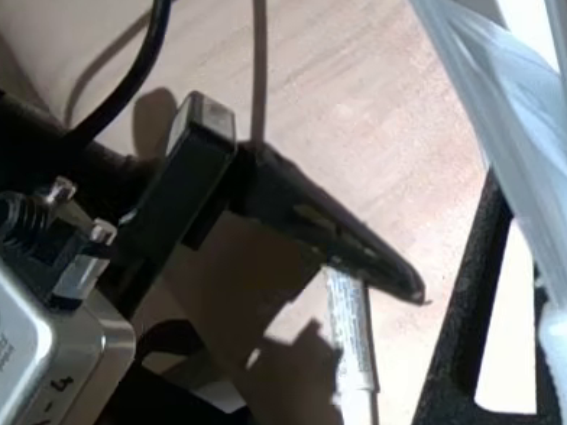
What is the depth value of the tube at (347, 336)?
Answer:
~12.8 in
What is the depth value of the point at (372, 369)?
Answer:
~12.6 in
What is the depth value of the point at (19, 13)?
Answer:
~17.5 in
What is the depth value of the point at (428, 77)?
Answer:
~13.5 in
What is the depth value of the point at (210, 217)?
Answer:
~11.2 in
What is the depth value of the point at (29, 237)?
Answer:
~8.2 in
